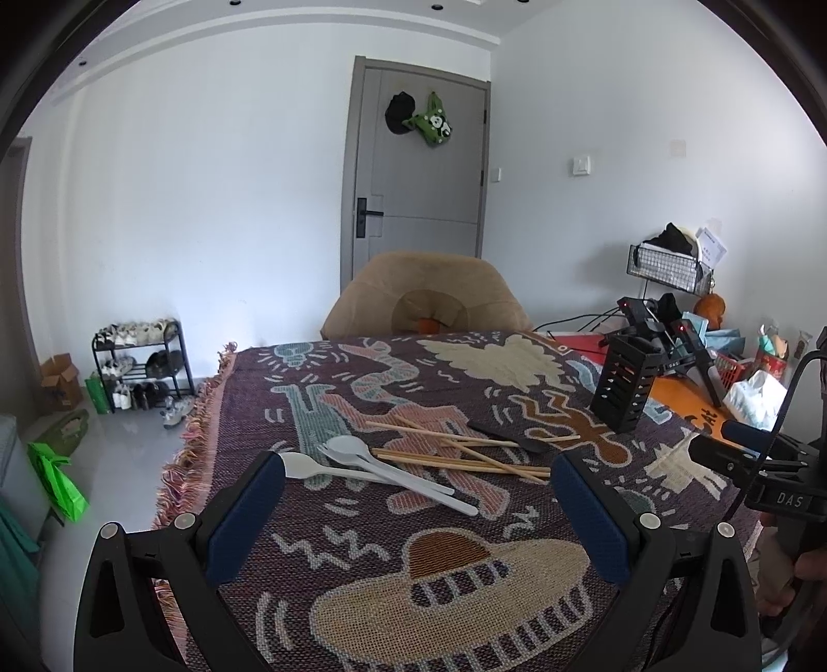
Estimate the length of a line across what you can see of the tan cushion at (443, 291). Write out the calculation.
Physical size ~ 45.0 cm
Opposite edges: (340, 296), (508, 288)
Size in the image = sqrt((508 - 340)**2 + (296 - 288)**2) = 168 px
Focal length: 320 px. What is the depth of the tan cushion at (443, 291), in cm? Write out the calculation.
Distance = focal length * physical size / size in the image = 320 * 45.0 / 168 = 85.7 cm
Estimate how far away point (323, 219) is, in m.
1.52
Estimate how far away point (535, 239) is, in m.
1.36
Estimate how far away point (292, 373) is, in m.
0.47
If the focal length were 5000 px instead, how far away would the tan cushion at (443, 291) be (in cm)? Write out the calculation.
Distance = focal length * physical size / size in the image = 5000 * 45.0 / 168 = 1339.3 cm
